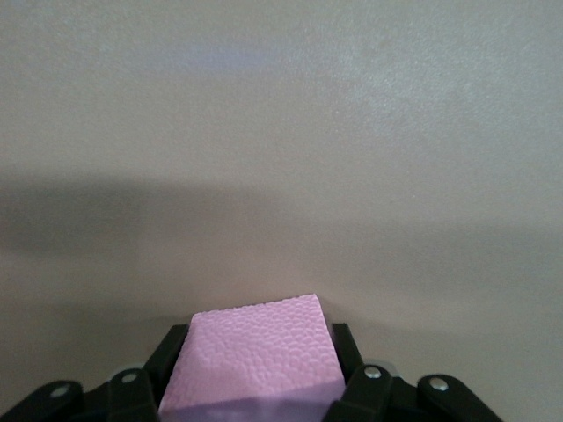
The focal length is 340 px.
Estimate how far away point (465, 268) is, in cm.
16.2
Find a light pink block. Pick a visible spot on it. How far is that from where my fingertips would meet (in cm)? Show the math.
Where the fingertips would meet: pixel (261, 336), depth ≈ 16.4 cm
Light pink block: pixel (257, 362), depth ≈ 12.1 cm
Ahead = object depth − fingertip depth = 12.1 − 16.4 = -4.3 cm
Right of the fingertips ≈ 0.1 cm
Down from the fingertips ≈ -0.6 cm
Straight-line distance = √(ahead² + right² + down²) = √((-4.3)² + 0.1² + (-0.6)²) = 4.3 cm
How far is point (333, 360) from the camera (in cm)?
12.0
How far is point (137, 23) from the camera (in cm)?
13.3
